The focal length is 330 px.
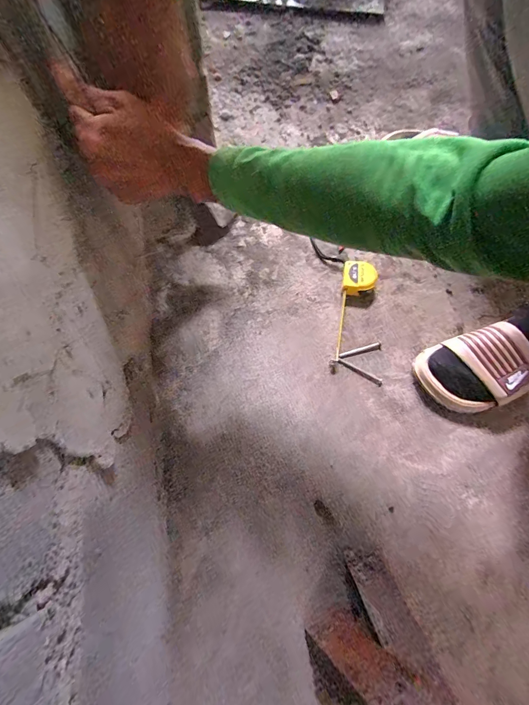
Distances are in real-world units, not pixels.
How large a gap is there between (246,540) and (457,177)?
1.478 ft

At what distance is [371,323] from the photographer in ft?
1.800

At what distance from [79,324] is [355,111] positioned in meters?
0.732

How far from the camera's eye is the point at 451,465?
0.479 m

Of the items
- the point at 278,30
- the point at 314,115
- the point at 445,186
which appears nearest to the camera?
the point at 445,186

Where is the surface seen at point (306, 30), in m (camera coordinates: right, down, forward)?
(0.101, -0.779, 0.799)

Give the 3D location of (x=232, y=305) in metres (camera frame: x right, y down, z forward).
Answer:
(-0.052, -0.077, 0.553)

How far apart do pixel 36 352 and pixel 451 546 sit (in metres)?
0.516

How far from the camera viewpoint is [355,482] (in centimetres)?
47.0

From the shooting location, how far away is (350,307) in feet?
1.832

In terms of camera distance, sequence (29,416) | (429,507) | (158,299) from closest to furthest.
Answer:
(29,416)
(429,507)
(158,299)

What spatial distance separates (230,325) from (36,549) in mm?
380

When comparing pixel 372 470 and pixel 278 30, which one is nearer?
pixel 372 470

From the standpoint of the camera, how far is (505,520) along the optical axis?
454 millimetres

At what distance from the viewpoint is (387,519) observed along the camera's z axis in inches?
17.47

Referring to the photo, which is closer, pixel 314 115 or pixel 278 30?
pixel 314 115

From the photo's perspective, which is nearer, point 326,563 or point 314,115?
point 326,563

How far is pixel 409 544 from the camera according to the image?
1.431ft

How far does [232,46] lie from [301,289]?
0.667 meters

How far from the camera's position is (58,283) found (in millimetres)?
289

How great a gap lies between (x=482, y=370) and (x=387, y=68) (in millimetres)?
743

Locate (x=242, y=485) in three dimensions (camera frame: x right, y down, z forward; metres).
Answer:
(-0.031, 0.184, 0.467)

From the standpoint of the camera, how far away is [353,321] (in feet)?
1.806
